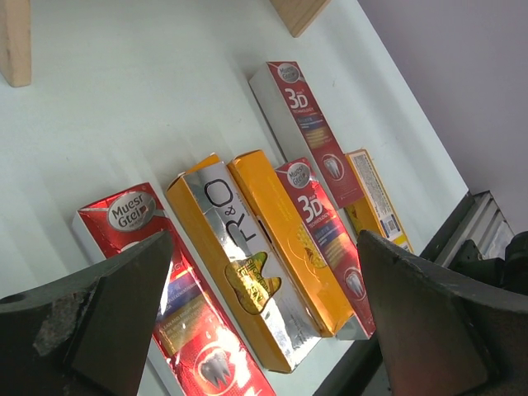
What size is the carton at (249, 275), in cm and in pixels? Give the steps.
True size: about 18.7 cm
Opposite edges: (189, 170), (299, 362)
Size in the image = sqrt((299 - 189)^2 + (362 - 170)^2) = 221 px
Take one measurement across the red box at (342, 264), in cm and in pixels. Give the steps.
True size: about 19.7 cm
Opposite edges: (292, 161), (374, 330)
Size in the image = sqrt((374 - 292)^2 + (330 - 161)^2) = 188 px
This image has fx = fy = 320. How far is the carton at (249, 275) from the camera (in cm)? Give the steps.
Depth = focal length * true size / size in the image = 320 * 18.7 / 221 = 27.1 cm
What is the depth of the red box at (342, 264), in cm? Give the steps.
Depth = focal length * true size / size in the image = 320 * 19.7 / 188 = 33.5 cm
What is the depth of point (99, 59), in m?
0.304
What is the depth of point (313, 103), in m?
0.405
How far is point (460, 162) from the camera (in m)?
0.744
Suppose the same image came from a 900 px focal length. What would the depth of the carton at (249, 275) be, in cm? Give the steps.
Depth = focal length * true size / size in the image = 900 * 18.7 / 221 = 76.2 cm
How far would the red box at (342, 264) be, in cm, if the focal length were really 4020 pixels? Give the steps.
Depth = focal length * true size / size in the image = 4020 * 19.7 / 188 = 421.2 cm
